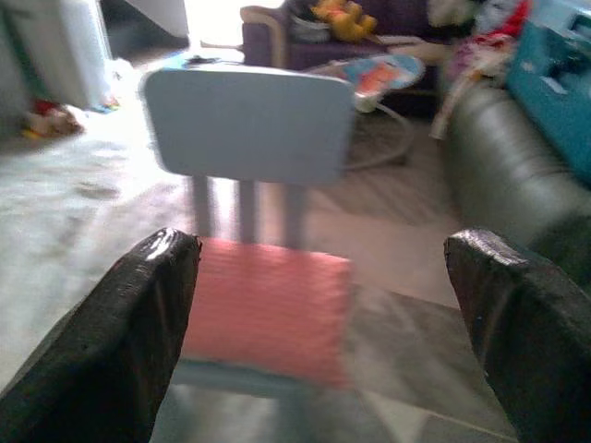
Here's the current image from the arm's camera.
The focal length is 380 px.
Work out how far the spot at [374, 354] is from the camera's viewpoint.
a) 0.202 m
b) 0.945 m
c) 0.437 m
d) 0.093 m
b
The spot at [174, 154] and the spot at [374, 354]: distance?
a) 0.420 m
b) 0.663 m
b
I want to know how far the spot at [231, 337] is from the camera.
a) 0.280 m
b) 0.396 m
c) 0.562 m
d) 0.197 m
c
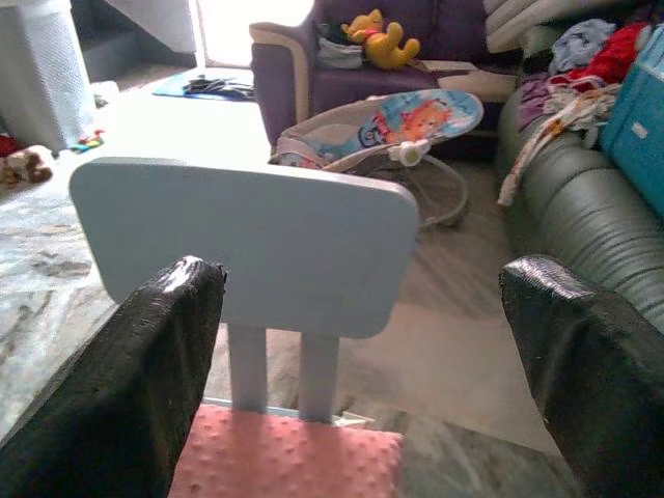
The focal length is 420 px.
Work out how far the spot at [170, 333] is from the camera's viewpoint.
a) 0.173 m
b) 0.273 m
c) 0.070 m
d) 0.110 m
c
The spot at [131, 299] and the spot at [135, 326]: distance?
0.015 m
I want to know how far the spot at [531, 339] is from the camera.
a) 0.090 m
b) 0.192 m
a
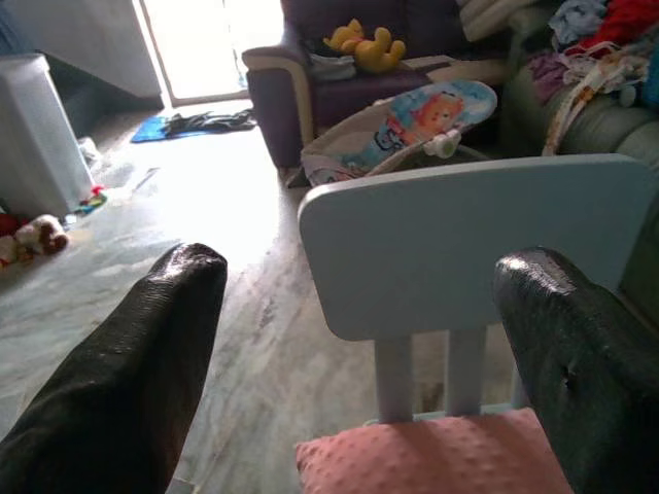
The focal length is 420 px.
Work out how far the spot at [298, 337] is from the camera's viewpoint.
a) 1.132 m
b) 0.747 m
a
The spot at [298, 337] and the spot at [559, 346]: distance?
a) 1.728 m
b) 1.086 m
b
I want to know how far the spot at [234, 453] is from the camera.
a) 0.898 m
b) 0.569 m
a
